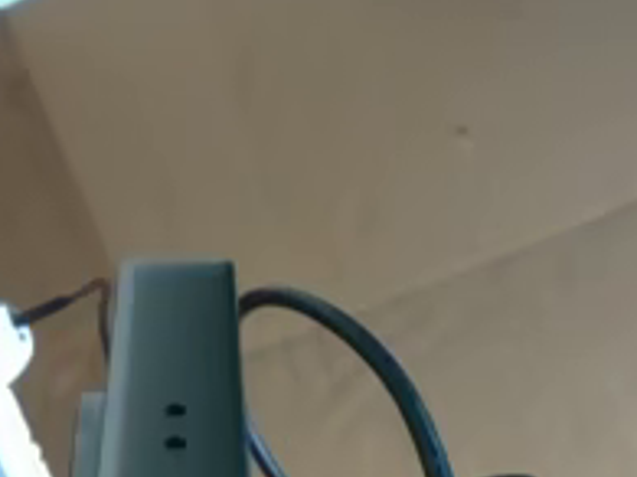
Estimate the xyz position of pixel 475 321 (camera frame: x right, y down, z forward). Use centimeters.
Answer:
(14.3, 8.0, 101.5)

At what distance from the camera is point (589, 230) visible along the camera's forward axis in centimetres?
99.4

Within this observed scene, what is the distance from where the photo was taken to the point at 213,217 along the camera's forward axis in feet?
3.408

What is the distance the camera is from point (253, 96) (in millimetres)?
1022

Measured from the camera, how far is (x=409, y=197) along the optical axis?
3.316 feet

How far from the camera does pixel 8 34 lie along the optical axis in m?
1.045

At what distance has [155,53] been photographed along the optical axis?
103.5cm

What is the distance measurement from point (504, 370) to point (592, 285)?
11.0cm

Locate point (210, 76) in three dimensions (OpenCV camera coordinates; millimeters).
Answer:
(-106, -152, 1028)

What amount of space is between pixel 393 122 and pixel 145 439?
92.2 cm

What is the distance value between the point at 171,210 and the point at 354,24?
0.806ft

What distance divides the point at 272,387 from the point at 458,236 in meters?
0.230

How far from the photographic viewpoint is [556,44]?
98.0cm

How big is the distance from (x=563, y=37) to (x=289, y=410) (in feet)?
1.388

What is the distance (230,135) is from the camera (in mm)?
1028

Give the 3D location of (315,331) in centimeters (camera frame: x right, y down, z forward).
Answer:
(-0.6, 9.2, 104.1)

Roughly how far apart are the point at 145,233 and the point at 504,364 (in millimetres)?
368

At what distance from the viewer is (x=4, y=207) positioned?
862 mm
